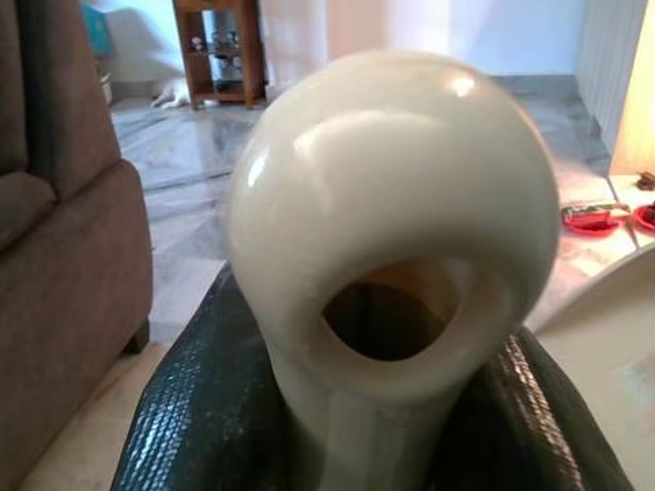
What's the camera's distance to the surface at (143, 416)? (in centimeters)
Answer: Estimated at 6.5 cm.
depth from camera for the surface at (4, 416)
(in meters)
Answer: Roughly 0.778 m.
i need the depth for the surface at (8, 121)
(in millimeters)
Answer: That's 788 mm.
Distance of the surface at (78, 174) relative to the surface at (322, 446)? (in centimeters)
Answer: I get 93.7 cm.
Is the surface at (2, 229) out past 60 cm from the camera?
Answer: yes
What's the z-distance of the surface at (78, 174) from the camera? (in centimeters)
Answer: 89.7 cm or so.
